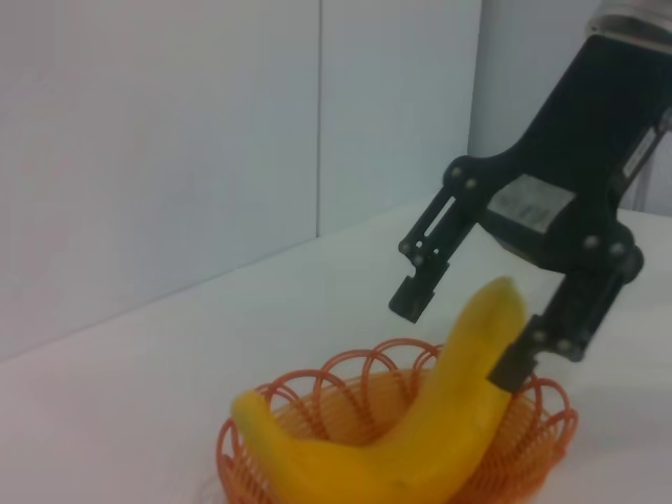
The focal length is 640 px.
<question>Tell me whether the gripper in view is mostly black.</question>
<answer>Yes, the gripper is mostly black.</answer>
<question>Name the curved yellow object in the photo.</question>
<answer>It is a banana, possibly a toy one.</answer>
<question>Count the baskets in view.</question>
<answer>One basket.</answer>
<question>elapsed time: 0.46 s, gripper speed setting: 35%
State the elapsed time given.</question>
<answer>The elapsed time is 0.46 s.</answer>
<question>If you measured from the camera, would the spot at (165, 81) or the basket at (546, 442) be closer?</question>
<answer>In this photo, of the spot at (165, 81) and the basket at (546, 442), the one closer to the camera is the basket at (546, 442).</answer>
